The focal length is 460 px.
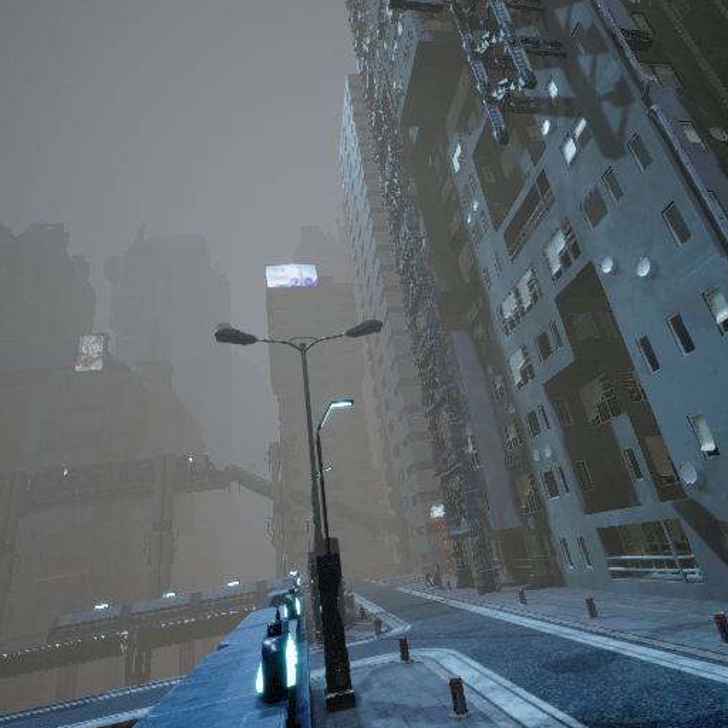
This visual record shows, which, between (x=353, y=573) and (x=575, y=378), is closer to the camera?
(x=575, y=378)

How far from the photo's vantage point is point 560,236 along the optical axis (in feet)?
62.7

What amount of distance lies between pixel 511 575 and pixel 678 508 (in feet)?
48.6

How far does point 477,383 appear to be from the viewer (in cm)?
2783

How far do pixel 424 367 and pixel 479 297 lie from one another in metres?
6.41

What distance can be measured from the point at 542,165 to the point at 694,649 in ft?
60.0

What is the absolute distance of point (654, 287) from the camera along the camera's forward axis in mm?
14253

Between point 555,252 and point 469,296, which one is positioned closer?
point 555,252

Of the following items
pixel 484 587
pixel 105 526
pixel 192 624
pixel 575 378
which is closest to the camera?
pixel 575 378

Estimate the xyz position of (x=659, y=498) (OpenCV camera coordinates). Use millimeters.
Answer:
(11251, 5069, 16876)

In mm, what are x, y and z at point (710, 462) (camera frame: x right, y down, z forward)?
(10184, 2874, 12897)

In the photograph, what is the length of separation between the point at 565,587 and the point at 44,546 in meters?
71.9

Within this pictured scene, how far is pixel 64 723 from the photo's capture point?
529 inches

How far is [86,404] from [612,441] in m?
77.6

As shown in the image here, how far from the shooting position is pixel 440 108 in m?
30.6

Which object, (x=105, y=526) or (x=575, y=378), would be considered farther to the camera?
(x=105, y=526)

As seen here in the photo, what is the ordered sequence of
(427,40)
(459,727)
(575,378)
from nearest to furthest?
(459,727) → (575,378) → (427,40)

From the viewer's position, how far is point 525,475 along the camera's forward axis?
2418cm

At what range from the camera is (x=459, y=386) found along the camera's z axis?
2825cm

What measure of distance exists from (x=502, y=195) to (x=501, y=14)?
9.71 meters

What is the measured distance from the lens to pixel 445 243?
104ft

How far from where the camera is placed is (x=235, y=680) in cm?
473

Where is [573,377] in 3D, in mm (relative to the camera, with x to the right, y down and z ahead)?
(10053, 600, 21173)
